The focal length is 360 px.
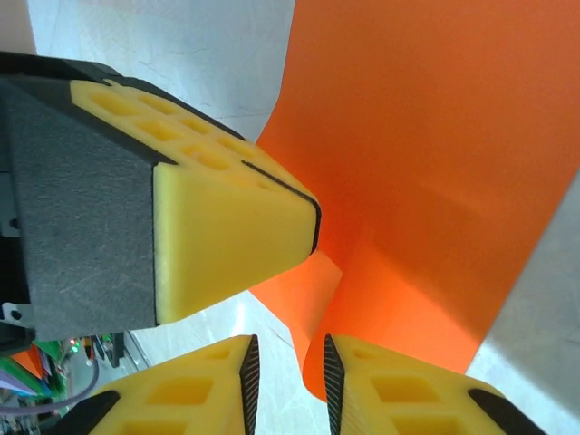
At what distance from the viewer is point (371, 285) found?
121mm

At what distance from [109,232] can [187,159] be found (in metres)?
0.02

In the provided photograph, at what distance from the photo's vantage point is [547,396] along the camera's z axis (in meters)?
0.09

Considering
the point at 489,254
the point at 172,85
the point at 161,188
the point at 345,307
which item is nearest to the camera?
the point at 161,188

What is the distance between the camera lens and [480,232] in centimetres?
9.2

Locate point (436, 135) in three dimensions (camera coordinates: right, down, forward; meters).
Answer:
(0.041, -0.023, 0.096)

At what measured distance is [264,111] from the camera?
0.485ft

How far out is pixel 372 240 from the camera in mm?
118

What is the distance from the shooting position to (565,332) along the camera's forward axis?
0.08m

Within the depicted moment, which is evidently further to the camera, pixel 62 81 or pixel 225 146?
pixel 225 146

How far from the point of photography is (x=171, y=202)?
6.6 centimetres

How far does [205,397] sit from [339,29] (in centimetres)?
11.0

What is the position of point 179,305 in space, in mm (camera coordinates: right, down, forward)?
(-22, 18, 74)

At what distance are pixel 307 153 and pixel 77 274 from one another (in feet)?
0.28

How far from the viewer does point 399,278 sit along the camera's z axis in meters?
0.11

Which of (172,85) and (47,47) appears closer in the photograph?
(172,85)

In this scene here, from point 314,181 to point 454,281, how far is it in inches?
2.33
